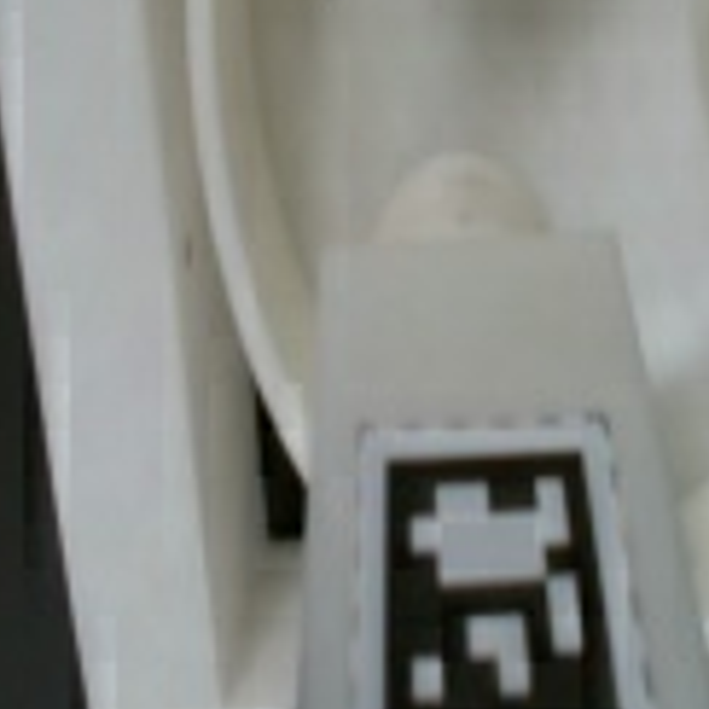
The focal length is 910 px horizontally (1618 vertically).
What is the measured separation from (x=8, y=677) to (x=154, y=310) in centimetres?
7.3

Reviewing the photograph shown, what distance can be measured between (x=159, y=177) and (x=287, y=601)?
46mm

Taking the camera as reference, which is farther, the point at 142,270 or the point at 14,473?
the point at 14,473

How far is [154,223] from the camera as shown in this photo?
0.12 meters

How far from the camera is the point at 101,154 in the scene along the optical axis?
0.401 feet

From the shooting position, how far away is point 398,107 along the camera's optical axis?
0.14m

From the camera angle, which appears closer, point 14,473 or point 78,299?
point 78,299

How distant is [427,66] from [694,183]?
41 millimetres

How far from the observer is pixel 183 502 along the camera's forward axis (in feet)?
0.43

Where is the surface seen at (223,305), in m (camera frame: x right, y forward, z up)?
(-0.019, 0.136, 0.004)

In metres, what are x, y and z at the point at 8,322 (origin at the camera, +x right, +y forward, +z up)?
(-0.058, 0.162, 0.003)

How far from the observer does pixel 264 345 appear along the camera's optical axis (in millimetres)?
122

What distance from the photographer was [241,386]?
0.464 feet

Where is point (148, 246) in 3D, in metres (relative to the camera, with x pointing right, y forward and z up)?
(-0.027, 0.124, 0.008)

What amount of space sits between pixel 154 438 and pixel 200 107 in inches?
1.12

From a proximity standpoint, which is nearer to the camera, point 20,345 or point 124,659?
point 124,659

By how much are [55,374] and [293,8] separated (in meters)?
0.04

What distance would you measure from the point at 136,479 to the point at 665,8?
8.3 cm

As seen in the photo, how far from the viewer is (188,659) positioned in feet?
0.45

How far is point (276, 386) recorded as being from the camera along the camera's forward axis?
0.12 metres

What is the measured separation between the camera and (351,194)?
0.454 ft
